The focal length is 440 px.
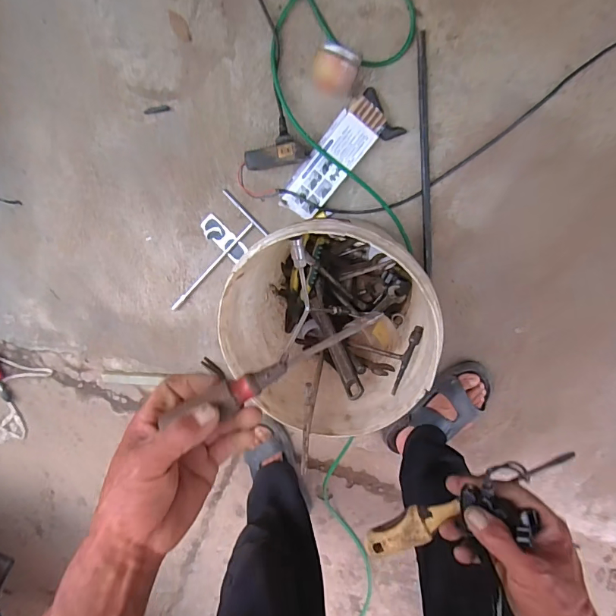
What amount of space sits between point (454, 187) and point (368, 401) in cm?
46.6

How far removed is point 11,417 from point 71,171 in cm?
68.8

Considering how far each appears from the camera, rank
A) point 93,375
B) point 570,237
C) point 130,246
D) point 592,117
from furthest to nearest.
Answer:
point 93,375 > point 130,246 > point 570,237 > point 592,117

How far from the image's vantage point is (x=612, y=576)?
1.10 m

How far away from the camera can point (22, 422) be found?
1.19 metres

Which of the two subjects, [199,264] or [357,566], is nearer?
[199,264]

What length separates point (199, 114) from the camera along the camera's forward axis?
91.9 cm

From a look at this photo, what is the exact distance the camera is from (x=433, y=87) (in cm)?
84.0

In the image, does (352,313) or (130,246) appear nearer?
(352,313)

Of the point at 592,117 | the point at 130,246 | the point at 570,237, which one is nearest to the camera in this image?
the point at 592,117

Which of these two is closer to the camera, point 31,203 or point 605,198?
point 605,198

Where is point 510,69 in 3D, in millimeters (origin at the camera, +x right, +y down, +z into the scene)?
(375, -441, 809)

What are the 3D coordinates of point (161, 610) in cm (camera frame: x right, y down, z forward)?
(-40.5, 83.8, 121.3)

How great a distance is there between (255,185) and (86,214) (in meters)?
0.41

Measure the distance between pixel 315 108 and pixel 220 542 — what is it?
1.10 metres

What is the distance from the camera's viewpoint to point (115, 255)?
1.02m

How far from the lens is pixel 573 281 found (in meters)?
0.92

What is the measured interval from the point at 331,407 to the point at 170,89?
73.0cm

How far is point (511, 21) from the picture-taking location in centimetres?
79.6

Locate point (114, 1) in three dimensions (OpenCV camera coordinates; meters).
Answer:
(-0.395, -0.623, 0.890)

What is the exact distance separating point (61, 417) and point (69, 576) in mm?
1024

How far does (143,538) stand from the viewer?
1.030 ft

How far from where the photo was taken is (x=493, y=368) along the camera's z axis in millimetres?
964
